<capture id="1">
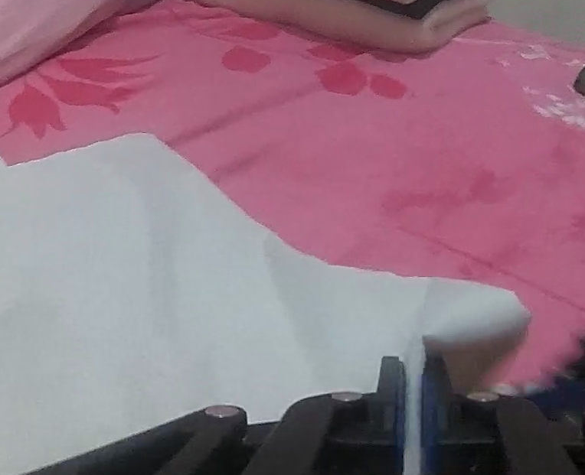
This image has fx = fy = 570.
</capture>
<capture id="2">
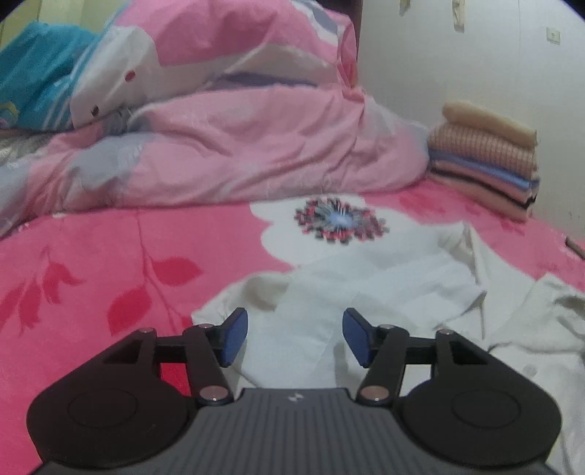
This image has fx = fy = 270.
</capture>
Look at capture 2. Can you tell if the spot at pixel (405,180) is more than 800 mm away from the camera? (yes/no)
no
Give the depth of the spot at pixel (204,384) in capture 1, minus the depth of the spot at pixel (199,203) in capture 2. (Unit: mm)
-181 mm
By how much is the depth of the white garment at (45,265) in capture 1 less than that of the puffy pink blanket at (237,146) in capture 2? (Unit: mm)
217 mm
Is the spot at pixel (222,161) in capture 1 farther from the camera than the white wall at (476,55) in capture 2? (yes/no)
no
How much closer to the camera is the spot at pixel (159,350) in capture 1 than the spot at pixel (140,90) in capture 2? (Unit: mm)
189 mm
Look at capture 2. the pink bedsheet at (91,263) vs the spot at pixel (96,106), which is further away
the spot at pixel (96,106)
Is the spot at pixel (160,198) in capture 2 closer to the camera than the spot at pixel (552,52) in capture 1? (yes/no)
yes
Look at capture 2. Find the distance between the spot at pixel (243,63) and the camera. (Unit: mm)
444 mm
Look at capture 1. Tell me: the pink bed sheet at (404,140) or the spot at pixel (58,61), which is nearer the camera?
the pink bed sheet at (404,140)
